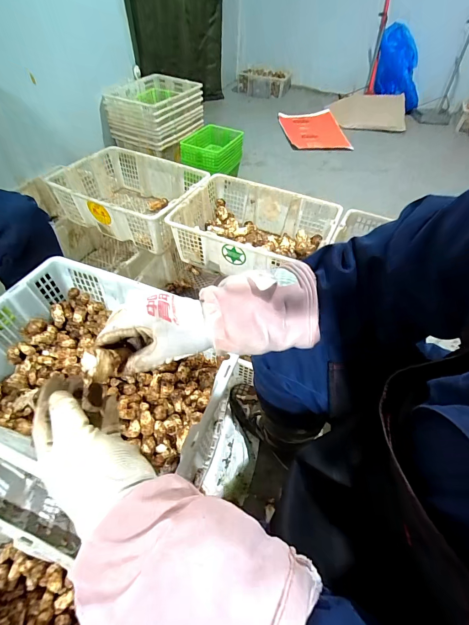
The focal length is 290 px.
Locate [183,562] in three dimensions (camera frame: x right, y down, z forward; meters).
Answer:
(-0.032, 0.155, 0.182)

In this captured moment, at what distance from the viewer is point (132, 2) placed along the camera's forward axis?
1.482 metres

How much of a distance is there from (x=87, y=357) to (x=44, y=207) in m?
1.570

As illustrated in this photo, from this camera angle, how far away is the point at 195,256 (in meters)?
0.953

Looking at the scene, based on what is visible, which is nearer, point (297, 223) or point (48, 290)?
point (48, 290)

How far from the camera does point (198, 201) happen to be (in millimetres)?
1038

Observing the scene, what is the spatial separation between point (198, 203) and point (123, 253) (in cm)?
48.9

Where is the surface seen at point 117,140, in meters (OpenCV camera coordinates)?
(-0.705, -1.035, 1.762)

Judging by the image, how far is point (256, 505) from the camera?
0.702m

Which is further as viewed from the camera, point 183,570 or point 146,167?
point 146,167

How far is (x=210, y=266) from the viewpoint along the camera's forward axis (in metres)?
0.968

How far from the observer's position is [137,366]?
334 millimetres

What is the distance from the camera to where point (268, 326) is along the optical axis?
0.336m

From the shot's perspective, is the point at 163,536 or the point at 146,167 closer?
the point at 163,536

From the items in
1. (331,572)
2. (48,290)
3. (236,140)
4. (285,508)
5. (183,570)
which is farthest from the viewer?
(236,140)

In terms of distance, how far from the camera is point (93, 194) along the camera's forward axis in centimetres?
124.5

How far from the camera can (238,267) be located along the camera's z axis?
0.905 meters

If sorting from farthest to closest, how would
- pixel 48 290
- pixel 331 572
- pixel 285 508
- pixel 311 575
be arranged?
pixel 48 290
pixel 285 508
pixel 331 572
pixel 311 575

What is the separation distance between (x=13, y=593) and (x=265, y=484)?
0.544 meters

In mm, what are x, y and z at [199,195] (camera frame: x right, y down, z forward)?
(-123, -410, 1029)

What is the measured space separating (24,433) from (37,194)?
1.343 m

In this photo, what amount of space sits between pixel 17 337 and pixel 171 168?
85.1 cm

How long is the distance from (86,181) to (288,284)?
1.189m
